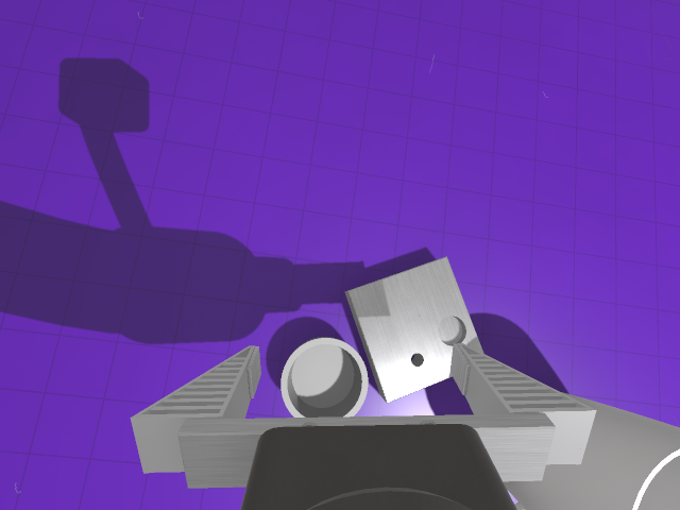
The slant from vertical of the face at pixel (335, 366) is 90°.
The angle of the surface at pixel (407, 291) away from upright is 90°.
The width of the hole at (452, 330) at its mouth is 2 cm.
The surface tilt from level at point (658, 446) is 90°.
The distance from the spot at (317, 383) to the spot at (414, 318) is 7 cm.
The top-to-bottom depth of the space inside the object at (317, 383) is 2 cm.
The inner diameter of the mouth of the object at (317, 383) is 4 cm.
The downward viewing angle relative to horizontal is 80°.
